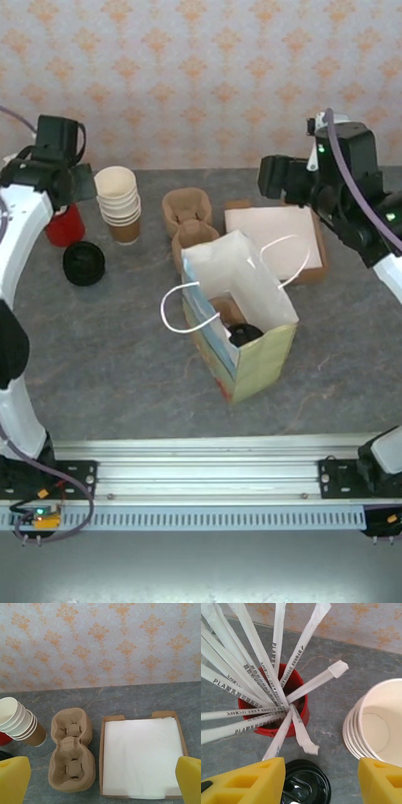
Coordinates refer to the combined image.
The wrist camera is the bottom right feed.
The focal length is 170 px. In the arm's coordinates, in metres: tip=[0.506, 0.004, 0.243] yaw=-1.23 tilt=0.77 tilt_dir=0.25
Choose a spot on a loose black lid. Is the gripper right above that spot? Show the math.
Loose black lid: at (306, 787)
Where the gripper would land: (312, 759)
Error right in the image ≈ -0.009 m
Error up in the image ≈ -0.040 m
Image right, in the arm's axes = (cos(yaw), sin(yaw)) = (cos(-1.23), sin(-1.23)) = (0.334, -0.942)
Image up, in the arm's axes = (-sin(yaw), cos(yaw)) = (0.942, 0.334)
Move = error right × image right + error up × image up = -0.009 × (0.334, -0.942) + (-0.040) × (0.942, 0.334) = (-0.041, -0.005) m
Target = tip + move = (0.506, 0.004) + (-0.041, -0.005) = (0.465, -0.001) m
Length of the move = √((-0.041)² + (-0.005)²) = 0.041 m
Lined up (within 0.02 m)? 0.041 ≥ 0.02, so no
